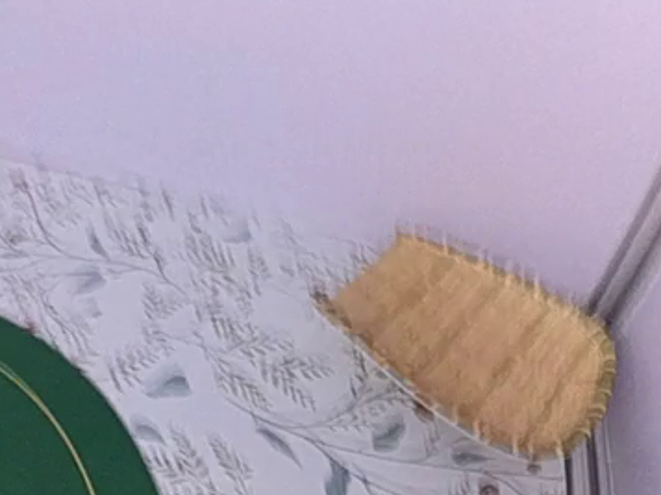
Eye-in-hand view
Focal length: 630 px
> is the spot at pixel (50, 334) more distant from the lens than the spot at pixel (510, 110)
No.
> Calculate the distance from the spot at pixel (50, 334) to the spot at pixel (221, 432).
13.4 centimeters.
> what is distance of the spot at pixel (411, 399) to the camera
40.2 centimeters.
